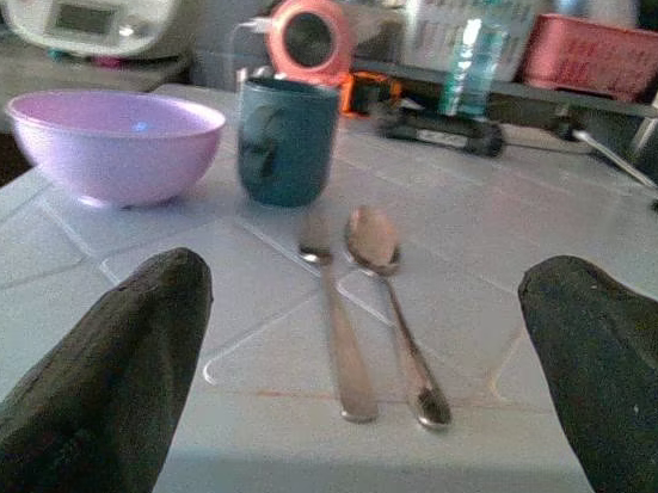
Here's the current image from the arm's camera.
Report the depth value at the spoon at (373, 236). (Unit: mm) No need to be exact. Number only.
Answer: 341
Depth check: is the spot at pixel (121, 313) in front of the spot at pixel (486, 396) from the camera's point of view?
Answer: Yes
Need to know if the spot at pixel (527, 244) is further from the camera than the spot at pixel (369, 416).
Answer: Yes
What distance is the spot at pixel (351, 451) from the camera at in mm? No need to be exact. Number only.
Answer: 191
